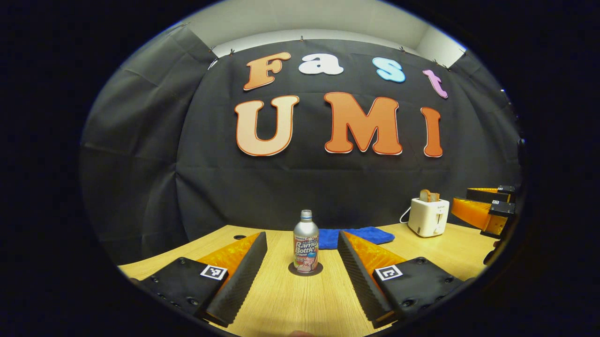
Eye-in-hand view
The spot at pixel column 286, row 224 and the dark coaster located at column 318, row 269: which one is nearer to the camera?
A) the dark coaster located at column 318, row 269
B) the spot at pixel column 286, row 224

A

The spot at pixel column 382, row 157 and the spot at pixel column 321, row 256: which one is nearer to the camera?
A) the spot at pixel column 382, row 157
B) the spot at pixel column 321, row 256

B

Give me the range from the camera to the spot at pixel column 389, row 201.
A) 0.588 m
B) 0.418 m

A

